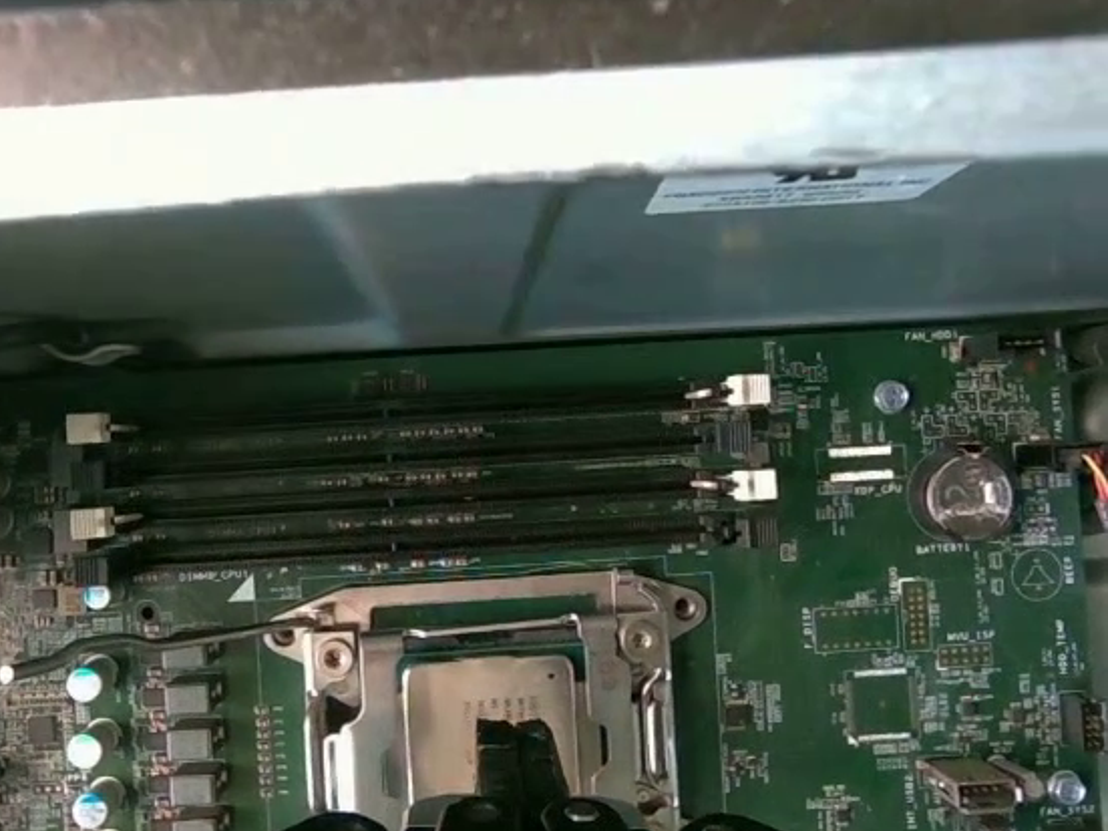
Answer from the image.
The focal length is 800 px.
How do I get the coin battery at pixel (964, 491) to the location of the cpu cover at pixel (338, 689)? Answer in camera directions: left/right, up/down, forward/back. [centimeters] No need to be exact. -> Left: 14cm, down: 5cm, forward: 0cm.
Would a finger opening of 1cm be too small for the coin battery? (Y/N) -> Y.
